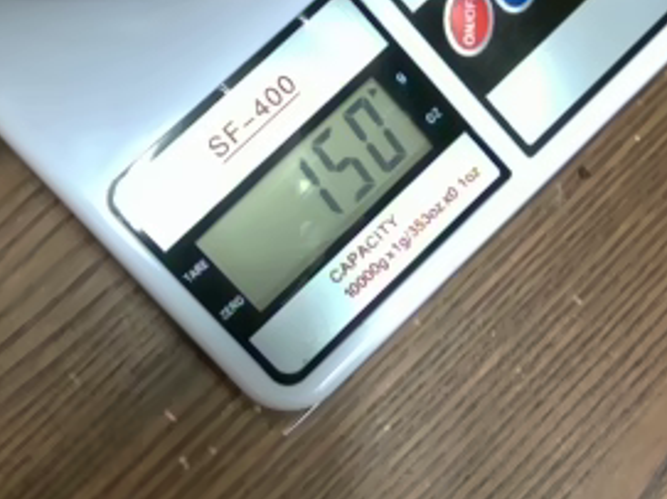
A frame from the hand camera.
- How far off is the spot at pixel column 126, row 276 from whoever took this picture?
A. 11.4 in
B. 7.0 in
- B. 7.0 in
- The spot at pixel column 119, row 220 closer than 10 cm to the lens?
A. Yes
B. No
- B. No
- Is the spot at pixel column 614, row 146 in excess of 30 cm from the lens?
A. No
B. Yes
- A. No
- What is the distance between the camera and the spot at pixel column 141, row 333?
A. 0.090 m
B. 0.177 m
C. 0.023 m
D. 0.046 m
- B. 0.177 m
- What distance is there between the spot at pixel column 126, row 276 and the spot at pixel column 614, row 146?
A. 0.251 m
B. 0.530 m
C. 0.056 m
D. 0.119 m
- D. 0.119 m
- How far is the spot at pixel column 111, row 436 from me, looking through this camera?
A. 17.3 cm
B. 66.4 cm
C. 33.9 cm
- A. 17.3 cm
